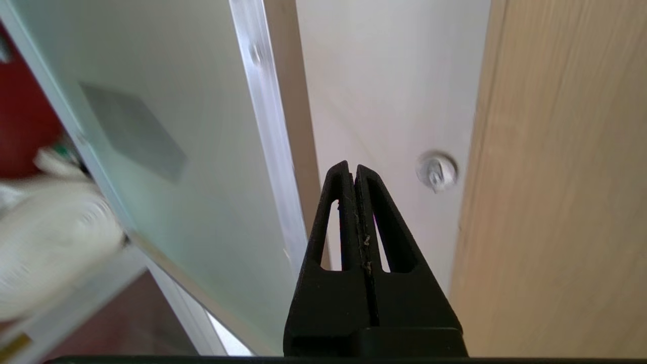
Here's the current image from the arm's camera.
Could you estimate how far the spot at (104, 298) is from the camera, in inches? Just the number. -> 28
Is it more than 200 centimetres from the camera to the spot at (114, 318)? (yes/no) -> no
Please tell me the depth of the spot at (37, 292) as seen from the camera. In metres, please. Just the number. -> 0.62
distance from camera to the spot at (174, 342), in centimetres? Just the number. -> 89
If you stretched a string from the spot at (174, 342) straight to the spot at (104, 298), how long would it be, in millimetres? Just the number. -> 273
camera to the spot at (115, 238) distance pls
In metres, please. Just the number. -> 0.73
